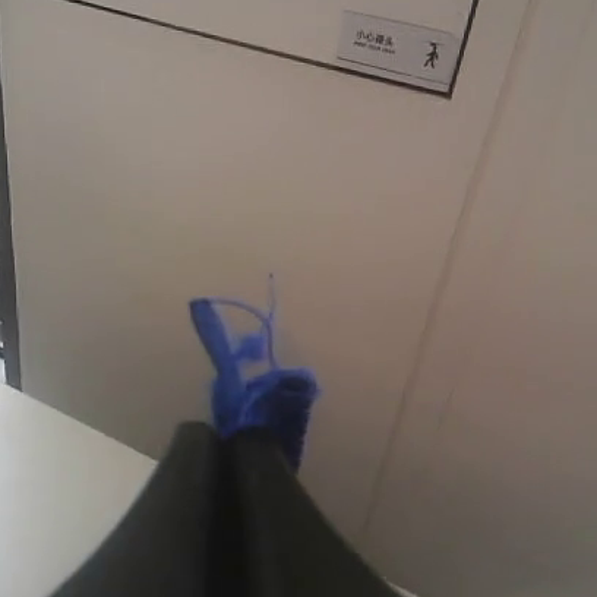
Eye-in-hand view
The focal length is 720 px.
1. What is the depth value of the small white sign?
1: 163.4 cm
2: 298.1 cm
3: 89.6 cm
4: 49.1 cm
3: 89.6 cm
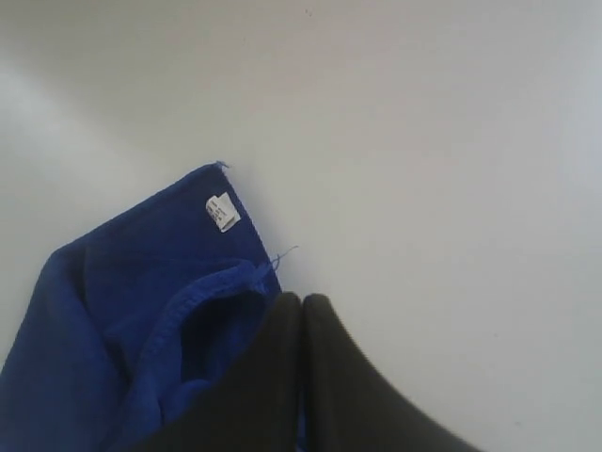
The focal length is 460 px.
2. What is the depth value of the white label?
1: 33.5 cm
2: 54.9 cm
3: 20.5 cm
1: 33.5 cm
